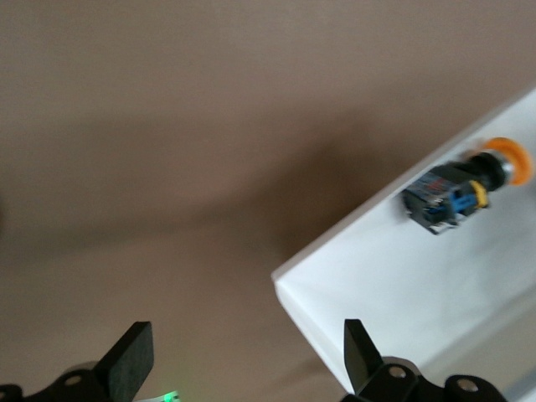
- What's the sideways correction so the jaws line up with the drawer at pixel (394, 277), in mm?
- From here, 118 mm right.
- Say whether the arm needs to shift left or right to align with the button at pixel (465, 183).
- It's right for the button at pixel (465, 183).
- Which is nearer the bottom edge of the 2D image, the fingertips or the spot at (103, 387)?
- The spot at (103, 387) is nearer the bottom of the 2D image than the fingertips.
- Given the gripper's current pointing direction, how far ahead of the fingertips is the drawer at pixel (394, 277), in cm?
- Around 11.7 cm to go.
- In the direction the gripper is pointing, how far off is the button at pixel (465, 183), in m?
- It's 0.094 m.
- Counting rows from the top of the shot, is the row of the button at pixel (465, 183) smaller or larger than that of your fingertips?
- The row number is smaller for the button at pixel (465, 183).
